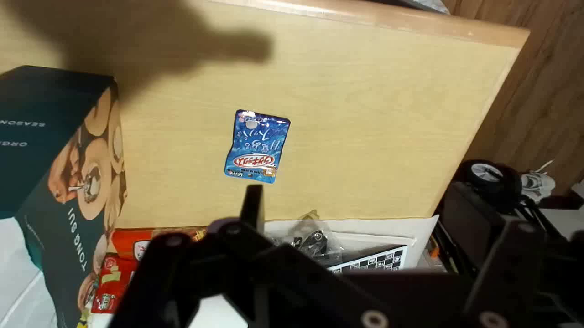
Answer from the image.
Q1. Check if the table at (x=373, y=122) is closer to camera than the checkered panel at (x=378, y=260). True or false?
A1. true

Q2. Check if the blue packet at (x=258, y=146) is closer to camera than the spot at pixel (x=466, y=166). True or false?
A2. true

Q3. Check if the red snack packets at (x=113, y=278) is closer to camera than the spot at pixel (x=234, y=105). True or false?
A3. false

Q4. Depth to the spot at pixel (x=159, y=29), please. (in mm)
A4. 420 mm, roughly.

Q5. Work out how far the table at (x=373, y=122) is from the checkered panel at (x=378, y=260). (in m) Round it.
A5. Looks like 0.34 m.

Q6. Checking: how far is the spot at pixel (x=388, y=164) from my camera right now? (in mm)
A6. About 600 mm from the camera.

